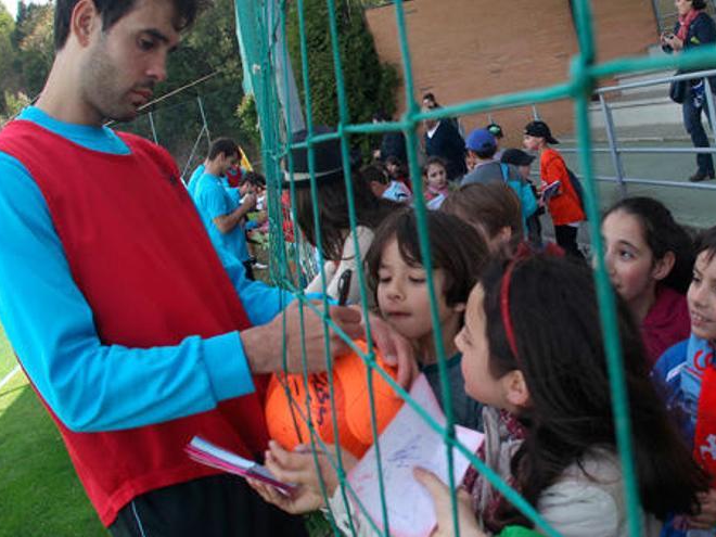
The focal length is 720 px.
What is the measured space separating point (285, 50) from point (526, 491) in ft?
6.44

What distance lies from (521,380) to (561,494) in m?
0.16

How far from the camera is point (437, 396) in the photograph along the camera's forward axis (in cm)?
145

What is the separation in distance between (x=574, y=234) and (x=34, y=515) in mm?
3348

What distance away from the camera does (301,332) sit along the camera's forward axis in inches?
47.6

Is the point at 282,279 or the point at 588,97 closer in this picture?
the point at 588,97

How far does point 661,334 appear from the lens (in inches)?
76.5

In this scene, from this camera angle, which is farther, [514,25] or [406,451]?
[514,25]

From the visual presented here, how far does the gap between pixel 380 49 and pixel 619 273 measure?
1235 cm

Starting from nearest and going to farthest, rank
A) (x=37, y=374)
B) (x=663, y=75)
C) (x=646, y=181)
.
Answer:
1. (x=37, y=374)
2. (x=646, y=181)
3. (x=663, y=75)

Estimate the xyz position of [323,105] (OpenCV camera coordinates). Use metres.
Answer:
(-0.56, -2.71, 12.09)

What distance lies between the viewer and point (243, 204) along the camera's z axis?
506 cm

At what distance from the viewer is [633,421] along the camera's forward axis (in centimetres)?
101

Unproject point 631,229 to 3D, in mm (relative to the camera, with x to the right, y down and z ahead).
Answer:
(775, -111, 1999)

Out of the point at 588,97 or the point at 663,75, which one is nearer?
the point at 588,97

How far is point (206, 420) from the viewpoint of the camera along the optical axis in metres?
1.38

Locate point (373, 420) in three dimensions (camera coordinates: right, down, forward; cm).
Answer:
(2, 21, 100)

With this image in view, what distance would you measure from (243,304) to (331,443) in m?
0.49

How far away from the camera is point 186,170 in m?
17.9

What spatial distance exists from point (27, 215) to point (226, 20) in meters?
22.7

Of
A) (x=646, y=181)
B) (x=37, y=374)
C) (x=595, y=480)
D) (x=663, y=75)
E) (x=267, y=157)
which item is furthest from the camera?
(x=663, y=75)

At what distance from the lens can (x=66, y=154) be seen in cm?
128

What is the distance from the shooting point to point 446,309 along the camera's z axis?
1.47 meters
